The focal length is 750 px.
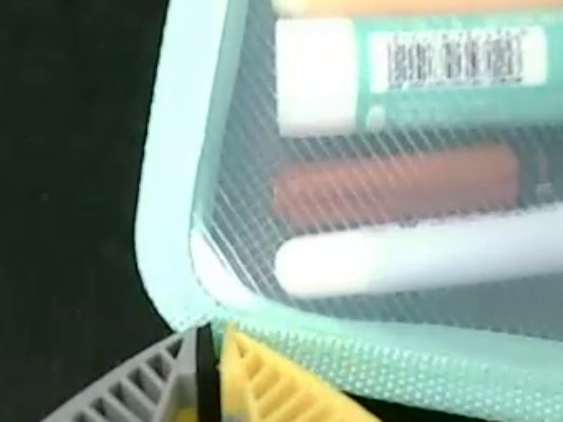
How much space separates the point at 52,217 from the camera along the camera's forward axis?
0.16 m

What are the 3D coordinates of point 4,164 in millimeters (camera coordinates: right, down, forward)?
(-60, -10, 162)

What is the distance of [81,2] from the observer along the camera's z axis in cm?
16.9

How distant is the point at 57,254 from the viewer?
15.7 cm

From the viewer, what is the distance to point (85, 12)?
6.62 inches

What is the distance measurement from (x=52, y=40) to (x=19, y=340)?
6.6 centimetres

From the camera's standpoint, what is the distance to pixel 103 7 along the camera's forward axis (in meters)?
0.17

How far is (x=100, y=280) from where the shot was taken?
155 mm

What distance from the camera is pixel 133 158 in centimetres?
16.1

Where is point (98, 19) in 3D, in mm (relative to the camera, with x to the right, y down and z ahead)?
(-41, -43, 168)

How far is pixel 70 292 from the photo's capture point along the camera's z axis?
0.15 meters

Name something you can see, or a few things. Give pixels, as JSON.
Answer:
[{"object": "pouch", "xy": [168, 141]}]
